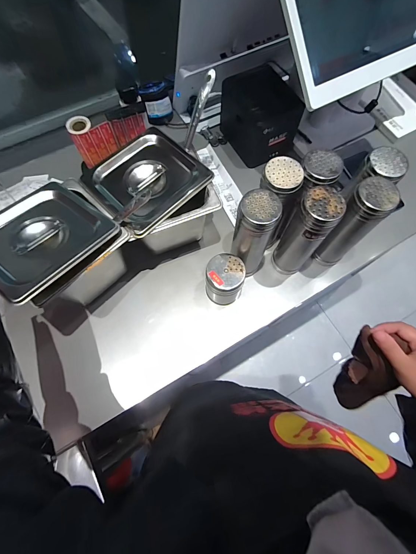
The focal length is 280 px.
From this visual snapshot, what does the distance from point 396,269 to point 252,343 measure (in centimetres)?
90.2

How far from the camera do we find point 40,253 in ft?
1.317

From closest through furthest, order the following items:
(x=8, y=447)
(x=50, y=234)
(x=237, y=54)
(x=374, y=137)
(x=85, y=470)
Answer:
(x=8, y=447) → (x=50, y=234) → (x=85, y=470) → (x=237, y=54) → (x=374, y=137)

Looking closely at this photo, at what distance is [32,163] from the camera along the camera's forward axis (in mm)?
667

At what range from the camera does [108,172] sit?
476mm

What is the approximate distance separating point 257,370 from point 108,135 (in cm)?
111.7

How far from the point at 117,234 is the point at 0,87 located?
62.0 cm

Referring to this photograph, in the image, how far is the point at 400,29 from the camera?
0.515 meters

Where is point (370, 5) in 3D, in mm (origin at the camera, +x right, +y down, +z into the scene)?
(281, -467, 476)

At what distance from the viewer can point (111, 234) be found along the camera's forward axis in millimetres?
424

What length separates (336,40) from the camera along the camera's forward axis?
48.0 cm

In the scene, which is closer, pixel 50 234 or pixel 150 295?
pixel 50 234

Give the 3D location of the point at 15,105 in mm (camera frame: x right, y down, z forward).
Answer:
(-496, -441, 721)

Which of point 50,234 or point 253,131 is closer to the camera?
point 50,234

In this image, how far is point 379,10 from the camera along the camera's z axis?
0.484m

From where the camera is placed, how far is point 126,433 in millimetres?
1151

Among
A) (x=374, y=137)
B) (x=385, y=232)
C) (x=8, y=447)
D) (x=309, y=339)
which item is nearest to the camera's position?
(x=8, y=447)

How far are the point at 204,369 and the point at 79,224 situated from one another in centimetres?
90.8

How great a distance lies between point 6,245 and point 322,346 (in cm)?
136.1

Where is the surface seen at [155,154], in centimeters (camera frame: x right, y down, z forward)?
(-9.2, -21.7, 49.4)

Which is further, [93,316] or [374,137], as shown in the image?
[374,137]

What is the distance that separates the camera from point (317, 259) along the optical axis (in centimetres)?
57.6

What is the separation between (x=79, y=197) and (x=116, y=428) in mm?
1087
